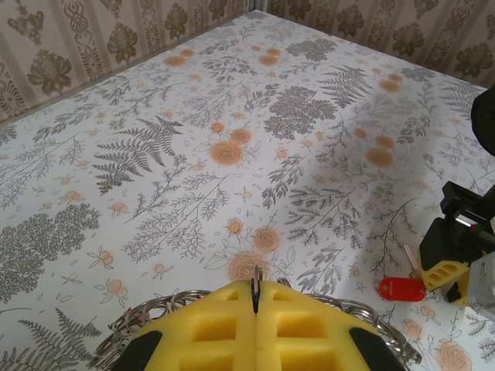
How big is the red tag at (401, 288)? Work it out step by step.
True size: about 4.3 cm
Edges: (378, 287), (425, 291)
Size in pixels = sqrt((425 - 378)^2 + (291 - 287)^2) = 47 px
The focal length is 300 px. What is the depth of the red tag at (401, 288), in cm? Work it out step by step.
Depth = focal length * true size / size in pixels = 300 * 4.3 / 47 = 27.4 cm
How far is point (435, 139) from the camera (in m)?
0.47
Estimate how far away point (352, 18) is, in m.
0.71
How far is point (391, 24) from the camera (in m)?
0.67
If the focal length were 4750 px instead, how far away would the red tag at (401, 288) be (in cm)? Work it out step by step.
Depth = focal length * true size / size in pixels = 4750 * 4.3 / 47 = 434.6 cm
